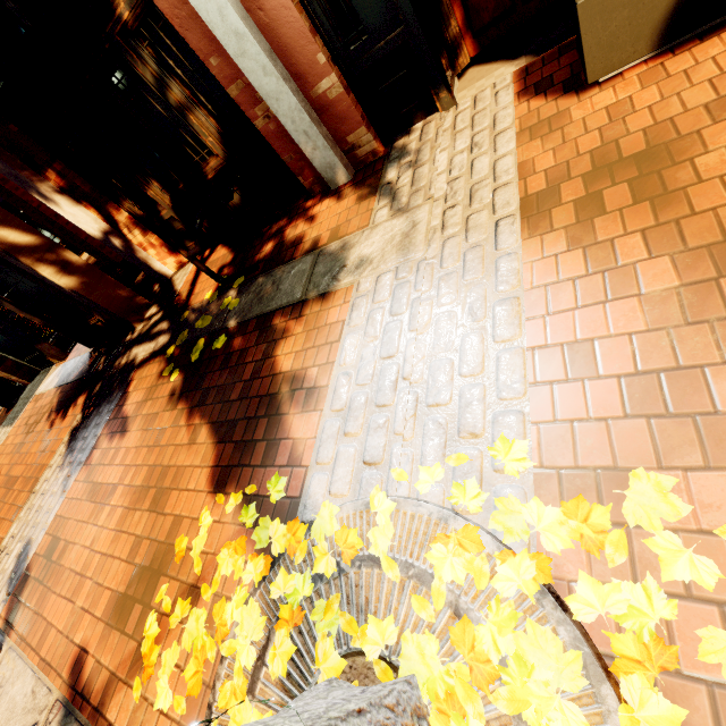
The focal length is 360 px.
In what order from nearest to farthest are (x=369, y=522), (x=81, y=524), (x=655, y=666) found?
(x=655, y=666), (x=369, y=522), (x=81, y=524)

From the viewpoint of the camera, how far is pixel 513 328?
75.0 inches

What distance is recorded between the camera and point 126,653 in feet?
7.75

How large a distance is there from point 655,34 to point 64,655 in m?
5.86

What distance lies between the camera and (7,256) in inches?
197

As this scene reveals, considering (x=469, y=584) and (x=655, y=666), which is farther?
(x=469, y=584)

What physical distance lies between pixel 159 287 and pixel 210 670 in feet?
20.0

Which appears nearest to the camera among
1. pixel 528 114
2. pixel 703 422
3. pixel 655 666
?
pixel 655 666

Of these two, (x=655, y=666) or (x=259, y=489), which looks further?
(x=259, y=489)

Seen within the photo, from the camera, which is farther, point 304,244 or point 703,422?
point 304,244

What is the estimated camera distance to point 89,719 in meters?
2.28

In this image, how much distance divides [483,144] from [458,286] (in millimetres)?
1463

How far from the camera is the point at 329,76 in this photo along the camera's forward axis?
3406mm

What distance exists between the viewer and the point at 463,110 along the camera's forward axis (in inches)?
133

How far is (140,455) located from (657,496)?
408cm

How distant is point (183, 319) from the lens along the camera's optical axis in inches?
191

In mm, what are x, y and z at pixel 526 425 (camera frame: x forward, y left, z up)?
(1615, -729, -280)

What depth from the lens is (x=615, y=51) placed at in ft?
7.57

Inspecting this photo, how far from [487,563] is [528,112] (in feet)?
10.5

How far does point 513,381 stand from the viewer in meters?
1.76

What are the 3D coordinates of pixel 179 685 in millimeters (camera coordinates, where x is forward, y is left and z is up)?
(2004, 1011, -1782)

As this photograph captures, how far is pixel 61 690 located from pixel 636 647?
3609 millimetres

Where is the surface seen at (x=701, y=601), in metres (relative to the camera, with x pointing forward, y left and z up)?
(1.10, -1.03, -0.72)
